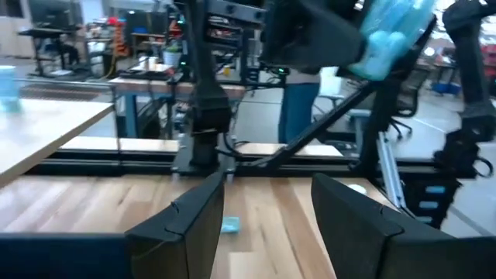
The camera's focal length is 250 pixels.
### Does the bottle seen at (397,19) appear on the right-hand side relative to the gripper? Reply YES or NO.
YES

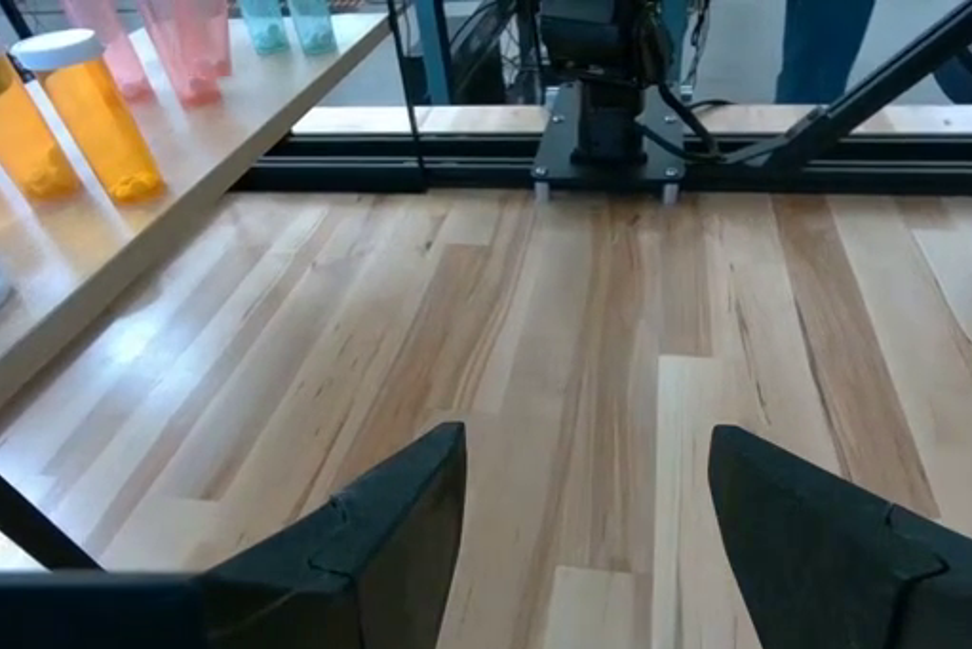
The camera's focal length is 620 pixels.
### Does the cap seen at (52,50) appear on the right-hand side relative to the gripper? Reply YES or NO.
NO

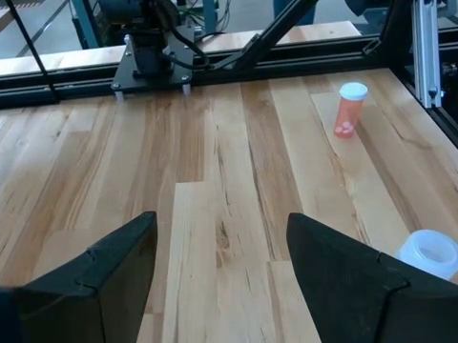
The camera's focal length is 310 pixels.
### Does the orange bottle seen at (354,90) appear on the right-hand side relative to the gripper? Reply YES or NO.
YES

